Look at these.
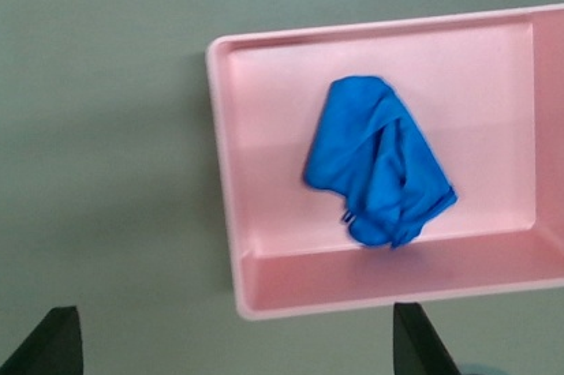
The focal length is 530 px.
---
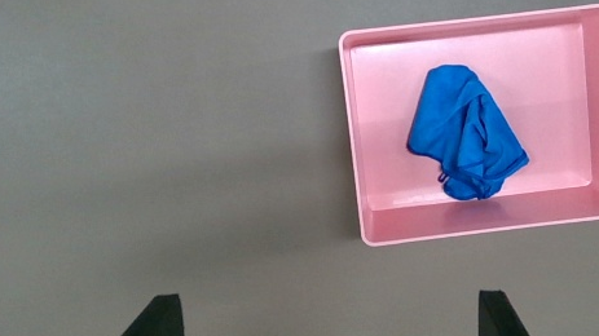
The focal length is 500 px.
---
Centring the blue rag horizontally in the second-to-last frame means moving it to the left.
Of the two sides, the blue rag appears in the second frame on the right.
